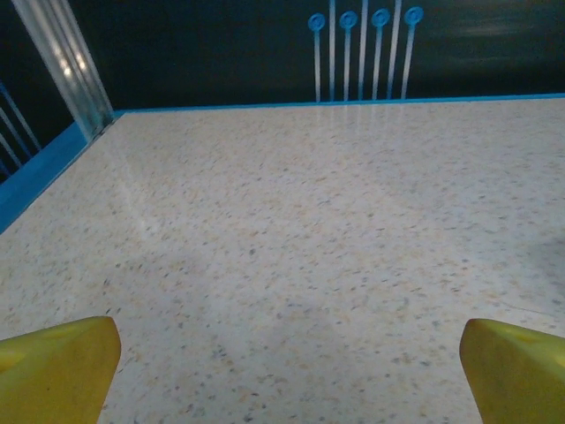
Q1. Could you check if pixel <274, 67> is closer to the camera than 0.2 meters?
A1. no

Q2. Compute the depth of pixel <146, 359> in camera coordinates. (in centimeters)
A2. I'd say 19.5 centimeters.

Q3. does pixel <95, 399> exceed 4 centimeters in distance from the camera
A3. yes

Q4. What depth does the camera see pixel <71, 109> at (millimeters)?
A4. Somewhere near 469 millimeters.

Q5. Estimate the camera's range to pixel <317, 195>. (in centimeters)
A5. 29.4 centimeters.

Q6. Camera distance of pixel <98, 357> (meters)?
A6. 0.085 meters from the camera.

